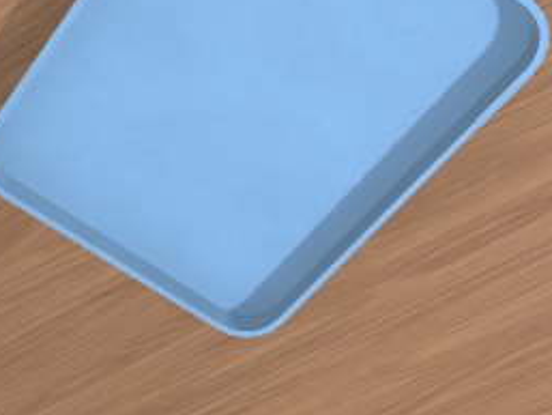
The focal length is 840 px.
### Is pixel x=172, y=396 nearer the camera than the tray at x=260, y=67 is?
Nope

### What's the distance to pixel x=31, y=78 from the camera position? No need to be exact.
Approximately 0.39 m

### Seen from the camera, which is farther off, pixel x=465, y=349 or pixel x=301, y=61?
Pixel x=465, y=349

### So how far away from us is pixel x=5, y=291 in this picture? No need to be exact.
Approximately 0.47 m

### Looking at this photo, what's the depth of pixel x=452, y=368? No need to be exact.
Approximately 0.51 m

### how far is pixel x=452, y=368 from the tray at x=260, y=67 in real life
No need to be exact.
Approximately 0.22 m

